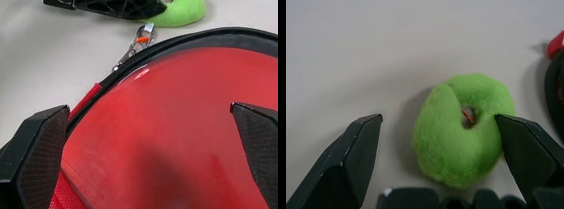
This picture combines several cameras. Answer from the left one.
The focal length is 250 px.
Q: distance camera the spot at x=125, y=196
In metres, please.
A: 0.131
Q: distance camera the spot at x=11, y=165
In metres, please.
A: 0.061
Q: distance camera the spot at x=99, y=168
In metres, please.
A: 0.138
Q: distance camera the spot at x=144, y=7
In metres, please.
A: 0.210
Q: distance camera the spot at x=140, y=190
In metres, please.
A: 0.132
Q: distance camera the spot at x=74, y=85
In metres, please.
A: 0.203
